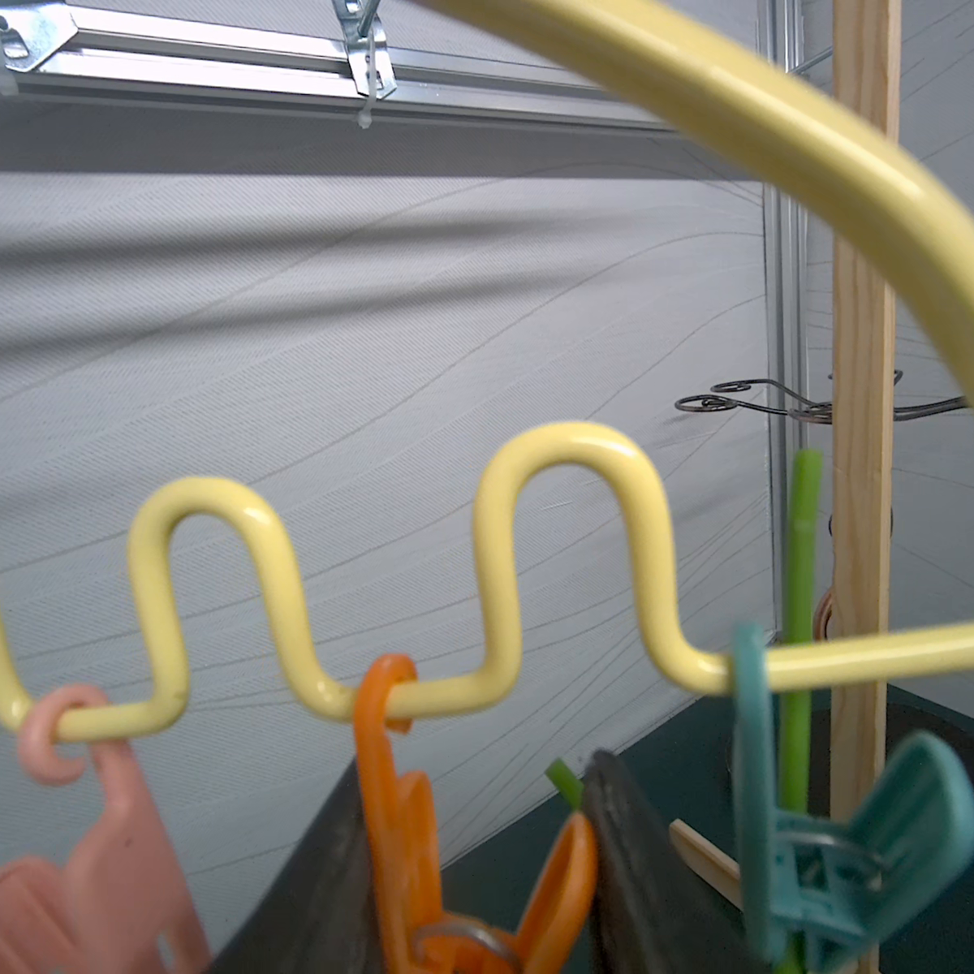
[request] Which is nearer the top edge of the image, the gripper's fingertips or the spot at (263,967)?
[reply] the gripper's fingertips
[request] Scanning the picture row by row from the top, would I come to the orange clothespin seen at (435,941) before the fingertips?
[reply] no
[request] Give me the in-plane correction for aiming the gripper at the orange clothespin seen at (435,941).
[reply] left 0.008m; down 0.007m
